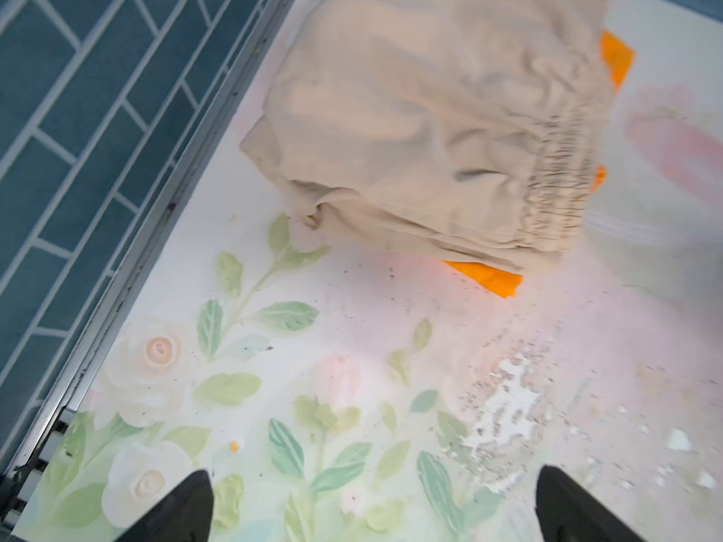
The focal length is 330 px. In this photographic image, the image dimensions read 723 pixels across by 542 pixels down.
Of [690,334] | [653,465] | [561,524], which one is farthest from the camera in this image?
[690,334]

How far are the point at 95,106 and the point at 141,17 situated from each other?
8.4cm

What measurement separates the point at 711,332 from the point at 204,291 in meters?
0.486

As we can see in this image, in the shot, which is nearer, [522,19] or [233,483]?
[233,483]

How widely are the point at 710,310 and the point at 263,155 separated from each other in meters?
0.445

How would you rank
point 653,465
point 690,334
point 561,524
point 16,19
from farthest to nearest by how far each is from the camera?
point 690,334
point 653,465
point 16,19
point 561,524

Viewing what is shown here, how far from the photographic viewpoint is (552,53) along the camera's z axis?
0.273 meters

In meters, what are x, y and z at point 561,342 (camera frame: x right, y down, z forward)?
(0.188, 0.064, 0.299)

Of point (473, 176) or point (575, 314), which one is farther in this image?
point (575, 314)

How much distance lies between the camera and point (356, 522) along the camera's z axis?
0.843 feet

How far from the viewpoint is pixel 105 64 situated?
28.5 cm

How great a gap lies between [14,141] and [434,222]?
0.294m

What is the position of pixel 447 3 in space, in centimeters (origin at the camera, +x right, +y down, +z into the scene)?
(7.2, -20.5, 28.1)

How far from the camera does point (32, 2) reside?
229mm

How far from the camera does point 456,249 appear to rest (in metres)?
0.266

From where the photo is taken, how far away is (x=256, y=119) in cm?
34.7

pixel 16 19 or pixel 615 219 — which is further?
pixel 615 219

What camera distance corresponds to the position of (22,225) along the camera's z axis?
25.9cm

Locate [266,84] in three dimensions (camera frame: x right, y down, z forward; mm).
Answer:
(-98, -180, 358)

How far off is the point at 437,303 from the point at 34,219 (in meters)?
0.329

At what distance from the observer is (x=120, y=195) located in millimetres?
327

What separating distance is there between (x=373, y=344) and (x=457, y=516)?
14.8cm

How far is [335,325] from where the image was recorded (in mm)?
294
